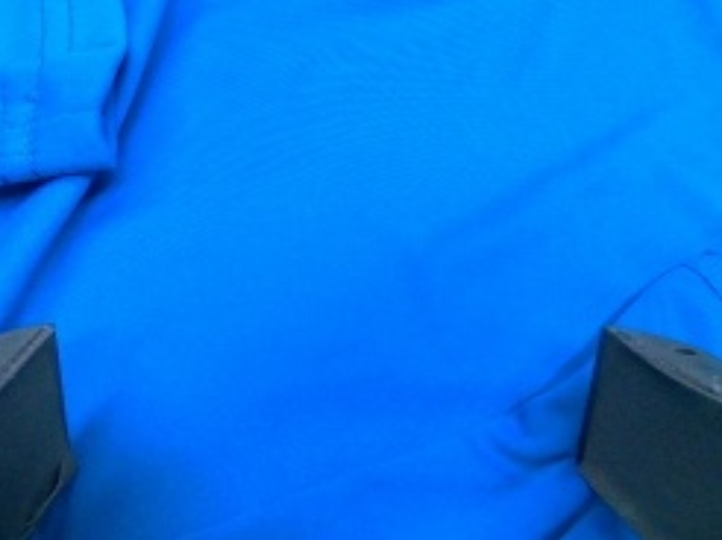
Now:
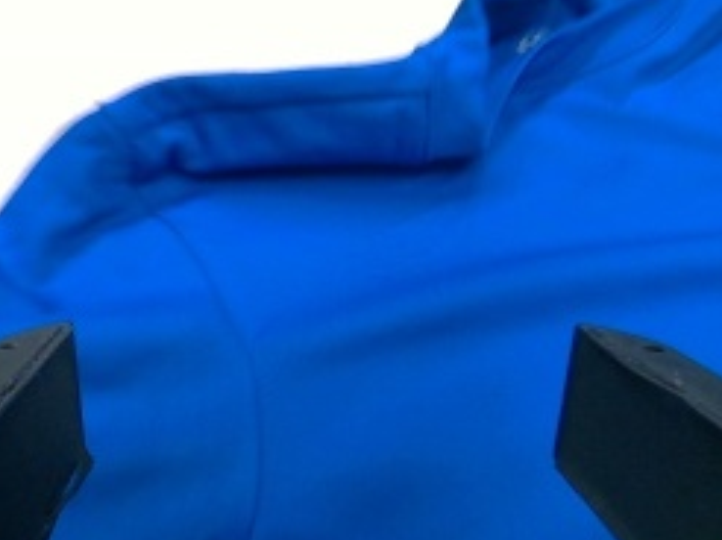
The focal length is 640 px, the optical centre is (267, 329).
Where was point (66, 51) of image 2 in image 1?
out of view
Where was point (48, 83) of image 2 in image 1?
out of view
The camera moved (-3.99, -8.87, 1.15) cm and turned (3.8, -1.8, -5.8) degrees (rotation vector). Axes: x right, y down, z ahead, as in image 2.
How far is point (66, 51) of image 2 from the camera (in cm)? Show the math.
In image 1: out of view, so can't triangulate
Depth by eye: about 22.1 cm
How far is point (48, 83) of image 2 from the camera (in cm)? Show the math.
In image 1: out of view, so can't triangulate
Depth by eye: about 21.1 cm
